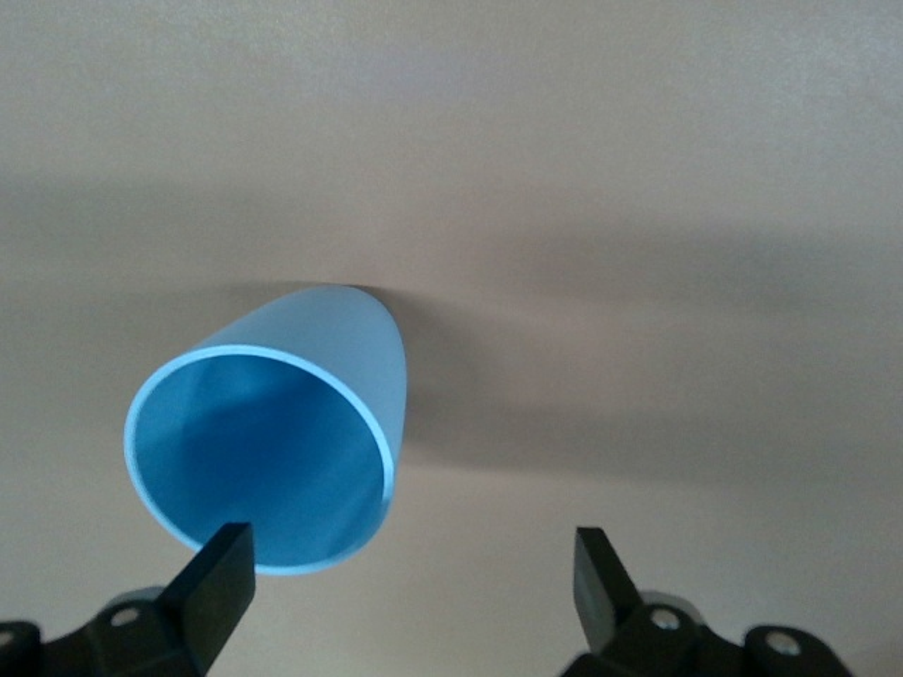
Pointing the fingers straight at the slate-blue cup calls for a shift of 6.5cm left and 1.6cm up.
The slate-blue cup lies ahead of the gripper tips, along the gripper axis, by 6.2cm.
